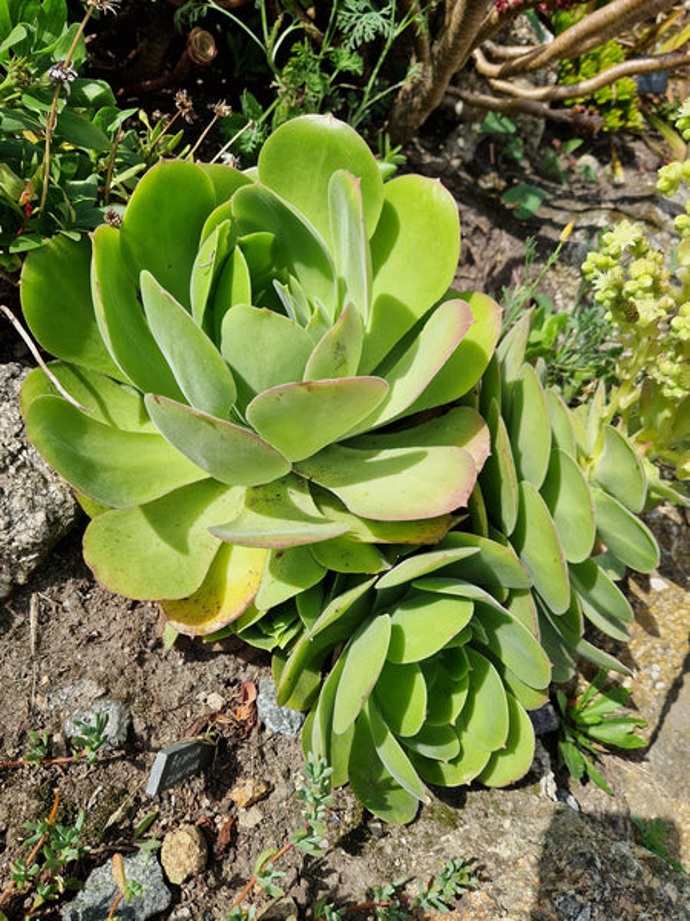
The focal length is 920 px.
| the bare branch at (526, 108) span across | 1.4cm. |
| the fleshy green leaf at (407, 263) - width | 5.9cm. |
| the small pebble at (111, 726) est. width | 4.3cm. |
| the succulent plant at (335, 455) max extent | 46.0cm. |
